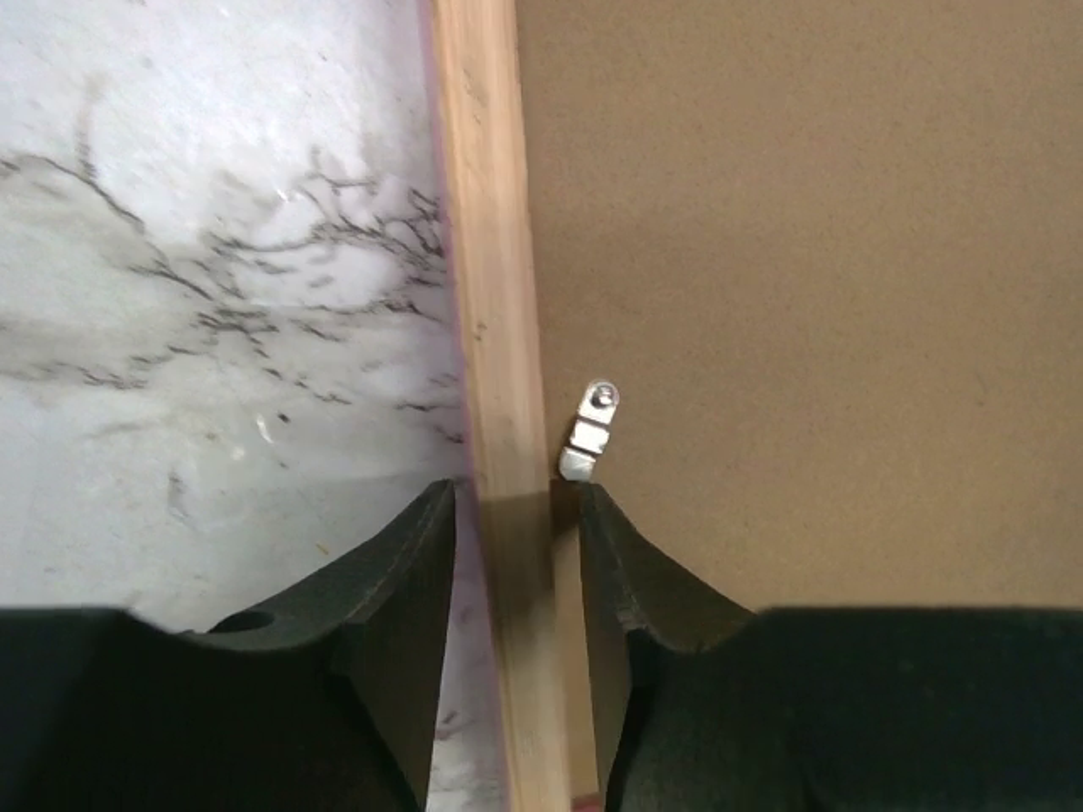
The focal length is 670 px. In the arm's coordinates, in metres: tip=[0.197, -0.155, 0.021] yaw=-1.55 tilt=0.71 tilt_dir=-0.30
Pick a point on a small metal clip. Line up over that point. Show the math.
Small metal clip: at (589, 432)
Spot straight below the gripper: (517, 498)
Gap right in the image ≈ 0.018 m
Gap up in the image ≈ 0.014 m
Image right, in the arm's axes = (cos(yaw), sin(yaw)) = (cos(-1.55), sin(-1.55)) = (0.021, -1.000)
Image up, in the arm's axes = (-sin(yaw), cos(yaw)) = (1.000, 0.021)
Move = gap right × image right + gap up × image up = 0.018 × (0.021, -1.000) + 0.014 × (1.000, 0.021) = (0.014, -0.018) m
Goal = tip + move = (0.197, -0.155) + (0.014, -0.018) = (0.211, -0.173) m
Distance to move = √(0.014² + (-0.018)²) = 0.023 m
Lined up already (within 0.02 m)? 0.023 ≥ 0.02, so no
